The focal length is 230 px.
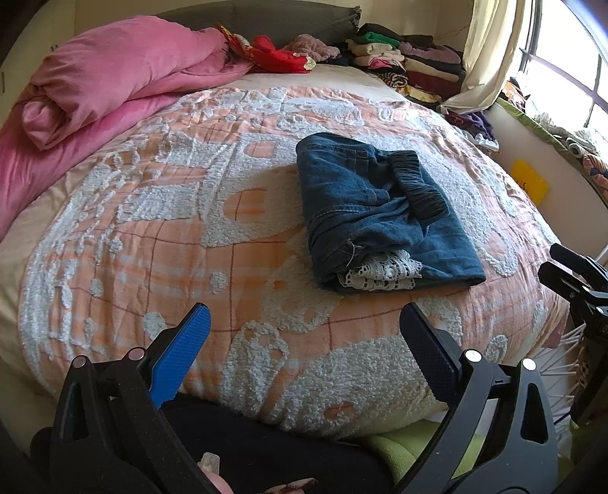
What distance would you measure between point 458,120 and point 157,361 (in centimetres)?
178.5

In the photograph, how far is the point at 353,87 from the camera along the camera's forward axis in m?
0.79

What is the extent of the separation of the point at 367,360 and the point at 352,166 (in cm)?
18.2

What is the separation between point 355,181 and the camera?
0.20 metres

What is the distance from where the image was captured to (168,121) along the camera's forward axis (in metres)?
0.38

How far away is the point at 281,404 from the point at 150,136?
0.45m

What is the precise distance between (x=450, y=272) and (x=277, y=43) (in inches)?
78.54

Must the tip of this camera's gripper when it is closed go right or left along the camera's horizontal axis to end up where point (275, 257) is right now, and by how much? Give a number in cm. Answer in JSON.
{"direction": "left", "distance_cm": 2.4}

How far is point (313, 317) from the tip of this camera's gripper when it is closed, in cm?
5.6

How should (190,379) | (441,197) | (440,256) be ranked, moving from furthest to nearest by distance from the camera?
(440,256) > (441,197) > (190,379)

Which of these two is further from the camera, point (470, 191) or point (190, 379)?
point (470, 191)

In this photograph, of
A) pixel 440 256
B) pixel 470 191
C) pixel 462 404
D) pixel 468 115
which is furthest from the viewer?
pixel 468 115

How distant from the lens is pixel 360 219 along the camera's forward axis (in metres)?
0.17

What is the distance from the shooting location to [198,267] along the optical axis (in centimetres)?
18.9

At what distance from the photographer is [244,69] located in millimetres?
766

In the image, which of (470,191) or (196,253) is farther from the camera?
(470,191)

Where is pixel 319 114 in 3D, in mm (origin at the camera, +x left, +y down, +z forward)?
(-32, -259, 421)

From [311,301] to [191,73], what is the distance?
0.73m

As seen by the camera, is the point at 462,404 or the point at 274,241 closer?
the point at 462,404

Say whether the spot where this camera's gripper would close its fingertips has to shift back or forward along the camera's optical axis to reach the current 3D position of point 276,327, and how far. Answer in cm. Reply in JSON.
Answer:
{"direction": "forward", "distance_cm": 4.2}

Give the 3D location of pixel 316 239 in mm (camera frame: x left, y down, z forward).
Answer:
(-10, -2, 176)

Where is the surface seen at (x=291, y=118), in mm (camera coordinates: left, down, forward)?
(22, -231, 391)

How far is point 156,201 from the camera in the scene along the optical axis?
0.23m

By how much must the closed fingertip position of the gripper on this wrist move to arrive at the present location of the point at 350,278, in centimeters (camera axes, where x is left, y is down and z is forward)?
(-3.5, -0.9, 4.0)

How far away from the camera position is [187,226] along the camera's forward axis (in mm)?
213

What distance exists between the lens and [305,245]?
0.697ft

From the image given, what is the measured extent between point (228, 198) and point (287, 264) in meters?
0.11
